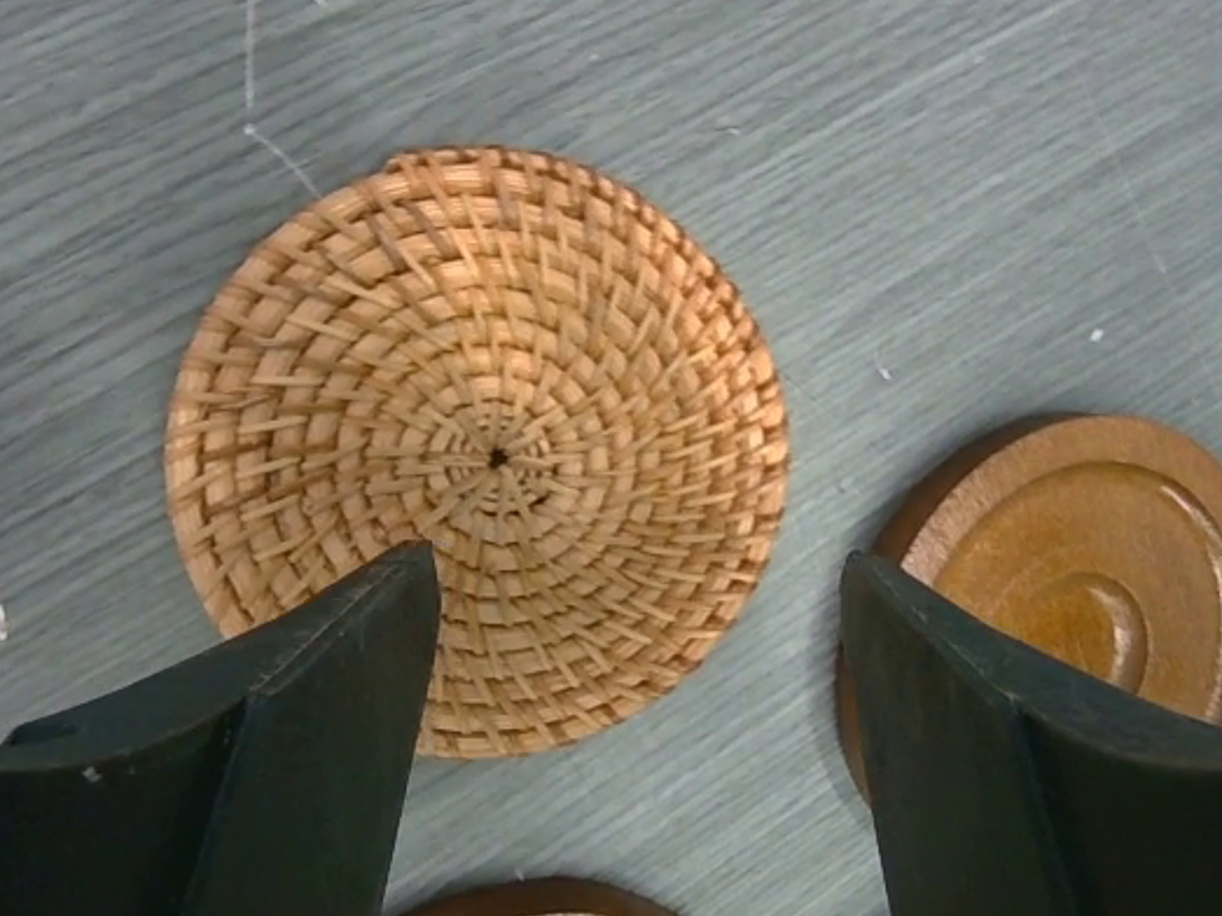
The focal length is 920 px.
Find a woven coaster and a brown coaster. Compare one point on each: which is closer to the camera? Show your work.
Woven coaster: pixel (480, 358), depth ≈ 15.5 cm
Brown coaster: pixel (1099, 540), depth ≈ 19.7 cm
Compare the depths: 15.5 < 19.7
Answer: woven coaster
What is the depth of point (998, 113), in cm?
18.5
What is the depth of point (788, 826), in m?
0.19
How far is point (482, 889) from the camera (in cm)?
17.3
